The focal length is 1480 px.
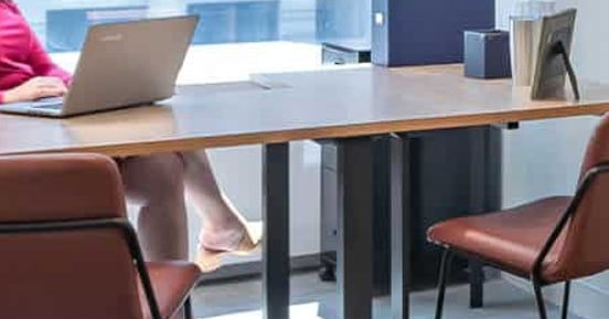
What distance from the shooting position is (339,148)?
10.7ft

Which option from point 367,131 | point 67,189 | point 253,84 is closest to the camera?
point 67,189

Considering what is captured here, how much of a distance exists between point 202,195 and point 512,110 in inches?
35.3

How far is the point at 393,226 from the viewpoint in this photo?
344 cm

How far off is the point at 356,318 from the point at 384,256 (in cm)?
130

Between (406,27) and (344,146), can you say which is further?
(406,27)

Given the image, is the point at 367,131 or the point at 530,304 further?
the point at 530,304

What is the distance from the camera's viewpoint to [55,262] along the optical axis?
259 cm

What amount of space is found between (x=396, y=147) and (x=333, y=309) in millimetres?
1201

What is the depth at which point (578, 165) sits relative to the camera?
4345 mm

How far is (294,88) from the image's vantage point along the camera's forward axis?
12.1 feet

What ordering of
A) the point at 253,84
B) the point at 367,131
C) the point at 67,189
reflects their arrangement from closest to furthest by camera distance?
the point at 67,189 → the point at 367,131 → the point at 253,84

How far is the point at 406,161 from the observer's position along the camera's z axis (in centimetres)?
338

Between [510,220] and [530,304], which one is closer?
[510,220]

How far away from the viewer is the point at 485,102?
11.4 ft

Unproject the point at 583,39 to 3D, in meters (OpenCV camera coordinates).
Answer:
(0.79, -0.34, 4.22)

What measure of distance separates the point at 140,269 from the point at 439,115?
3.04 ft

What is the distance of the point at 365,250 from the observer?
3310 mm

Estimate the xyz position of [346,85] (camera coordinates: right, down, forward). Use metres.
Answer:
(0.11, -0.19, 3.75)

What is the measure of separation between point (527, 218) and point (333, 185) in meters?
1.28

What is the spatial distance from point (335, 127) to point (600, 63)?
1.29 m

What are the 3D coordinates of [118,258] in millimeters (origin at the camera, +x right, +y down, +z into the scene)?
(-328, 175, 2613)

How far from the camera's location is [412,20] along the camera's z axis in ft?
13.4
